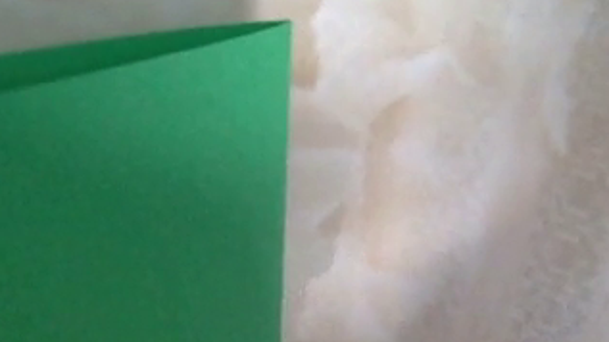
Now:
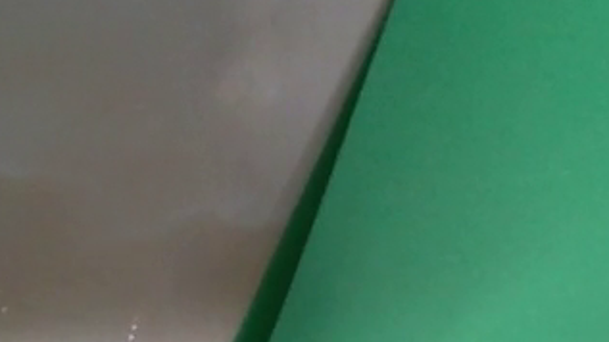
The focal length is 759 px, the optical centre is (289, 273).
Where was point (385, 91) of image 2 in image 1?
out of view
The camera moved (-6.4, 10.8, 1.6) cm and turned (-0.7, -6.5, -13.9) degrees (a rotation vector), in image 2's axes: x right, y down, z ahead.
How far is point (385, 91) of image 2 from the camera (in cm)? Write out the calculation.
Match in image 1: out of view, so can't triangulate
Estimated depth ~ 8.6 cm
